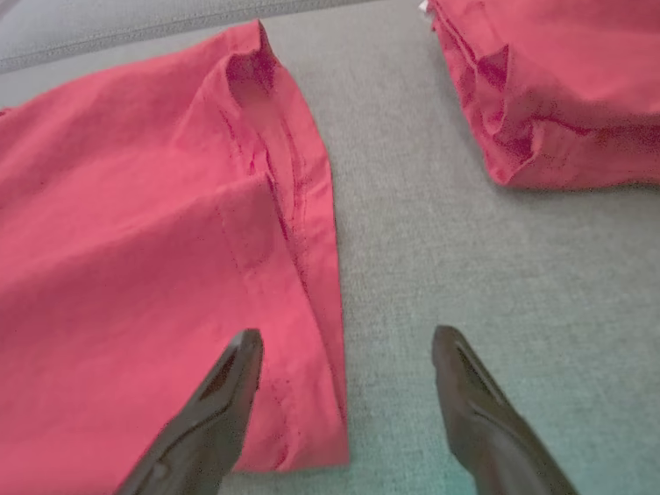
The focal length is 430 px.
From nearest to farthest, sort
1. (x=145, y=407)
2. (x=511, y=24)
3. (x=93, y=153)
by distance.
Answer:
(x=145, y=407) → (x=511, y=24) → (x=93, y=153)

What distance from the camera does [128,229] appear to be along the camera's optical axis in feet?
0.473

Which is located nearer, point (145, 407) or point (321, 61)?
point (145, 407)

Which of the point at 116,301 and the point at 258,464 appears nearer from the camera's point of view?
the point at 258,464

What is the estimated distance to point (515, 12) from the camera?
188 millimetres

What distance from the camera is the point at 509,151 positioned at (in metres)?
0.171

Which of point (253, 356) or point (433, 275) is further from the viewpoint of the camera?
point (433, 275)

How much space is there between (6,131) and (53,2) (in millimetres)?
445

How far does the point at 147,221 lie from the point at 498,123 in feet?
0.439

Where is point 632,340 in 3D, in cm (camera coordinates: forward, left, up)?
(12.6, -9.2, -2.8)

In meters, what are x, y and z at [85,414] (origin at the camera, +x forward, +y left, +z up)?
(0.124, 0.073, -0.050)

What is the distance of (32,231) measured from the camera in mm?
181

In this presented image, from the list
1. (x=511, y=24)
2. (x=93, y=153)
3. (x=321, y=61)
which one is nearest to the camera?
(x=511, y=24)

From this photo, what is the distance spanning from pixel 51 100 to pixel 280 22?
0.172m

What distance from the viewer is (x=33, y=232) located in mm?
181

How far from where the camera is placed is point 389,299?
144 mm

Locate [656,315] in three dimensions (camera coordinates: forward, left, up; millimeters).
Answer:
(131, -103, -21)

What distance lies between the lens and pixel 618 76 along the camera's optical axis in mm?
155

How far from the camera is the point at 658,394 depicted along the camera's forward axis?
0.375ft

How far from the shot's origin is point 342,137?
20.7 centimetres

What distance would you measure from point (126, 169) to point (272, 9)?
0.369 metres

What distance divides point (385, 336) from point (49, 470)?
0.104 meters

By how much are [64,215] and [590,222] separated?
0.684 feet
